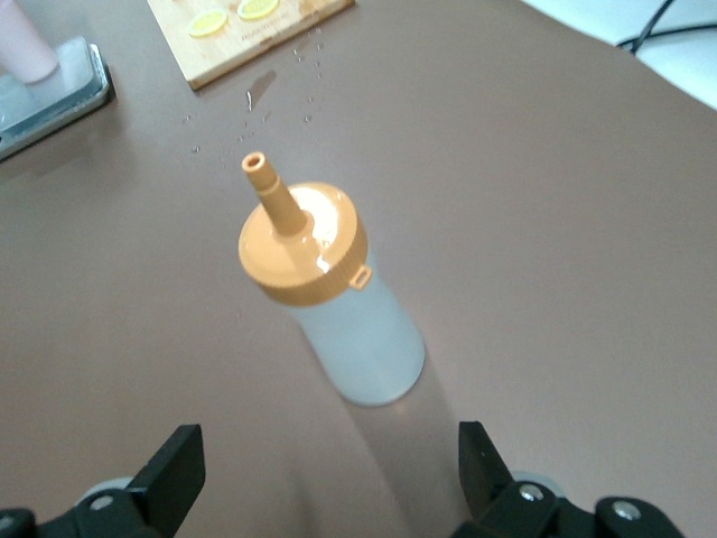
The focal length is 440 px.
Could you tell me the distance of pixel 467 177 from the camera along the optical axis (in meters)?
0.371

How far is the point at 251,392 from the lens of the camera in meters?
0.321

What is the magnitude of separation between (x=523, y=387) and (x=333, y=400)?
0.127 metres

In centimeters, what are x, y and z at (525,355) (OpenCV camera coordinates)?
(10.9, 5.6, 28.5)

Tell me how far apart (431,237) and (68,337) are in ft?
1.108

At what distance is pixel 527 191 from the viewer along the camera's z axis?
350mm

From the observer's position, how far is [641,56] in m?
0.392

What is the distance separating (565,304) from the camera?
0.296 m

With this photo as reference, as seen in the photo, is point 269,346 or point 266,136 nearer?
point 269,346

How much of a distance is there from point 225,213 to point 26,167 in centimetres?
33.6

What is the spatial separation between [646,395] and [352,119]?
0.348 m

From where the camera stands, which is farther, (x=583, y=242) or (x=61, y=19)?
(x=61, y=19)

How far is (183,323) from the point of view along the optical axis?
1.209 feet

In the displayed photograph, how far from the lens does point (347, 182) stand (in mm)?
403

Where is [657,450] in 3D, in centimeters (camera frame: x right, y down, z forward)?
(16.7, 10.1, 24.2)

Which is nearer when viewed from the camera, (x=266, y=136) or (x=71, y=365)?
(x=71, y=365)

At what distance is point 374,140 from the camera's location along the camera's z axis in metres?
0.421
